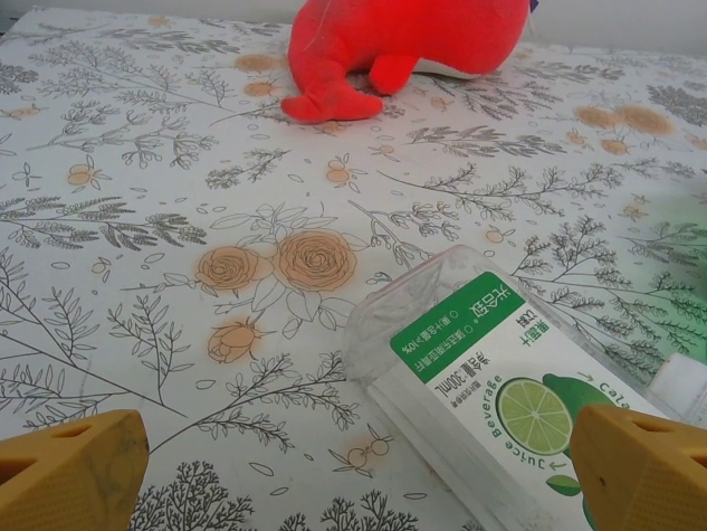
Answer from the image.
Give me the direct distance from the surface at <134, 28> to the lime-label bottle at pixel <488, 368>.
Answer: Estimated: 0.380 metres.
How much distance separates the camera from the surface at <134, 28>?
Answer: I'd say 0.351 metres.
From this vantage point, how far off is the surface at <301, 192>?
Answer: 0.243 metres or so.
What's the as-the-crow-flies distance from the surface at <621, 81> to the surface at <553, 115>?
Answer: ~0.110 metres
